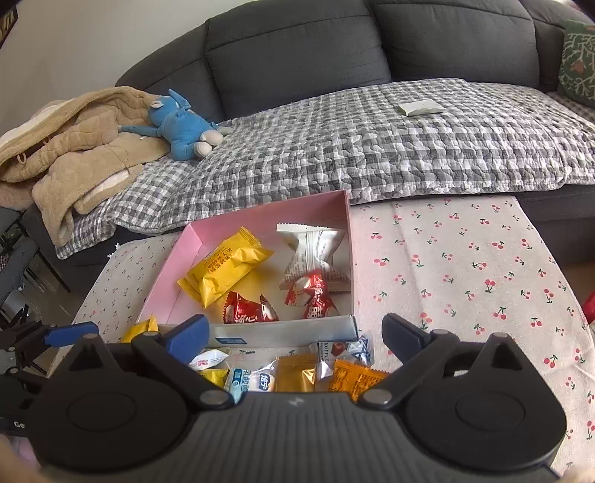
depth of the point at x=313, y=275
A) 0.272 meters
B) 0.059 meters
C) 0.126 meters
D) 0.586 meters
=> A
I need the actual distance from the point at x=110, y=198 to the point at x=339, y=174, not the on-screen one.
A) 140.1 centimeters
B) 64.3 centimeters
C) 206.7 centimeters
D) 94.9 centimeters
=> B
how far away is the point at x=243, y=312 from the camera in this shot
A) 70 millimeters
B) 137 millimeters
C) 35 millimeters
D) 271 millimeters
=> D
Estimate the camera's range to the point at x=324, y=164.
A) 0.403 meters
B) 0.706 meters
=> A
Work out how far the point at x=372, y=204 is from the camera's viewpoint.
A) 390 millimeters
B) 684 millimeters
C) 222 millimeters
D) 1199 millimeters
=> A
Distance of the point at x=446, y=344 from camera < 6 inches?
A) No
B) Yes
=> B
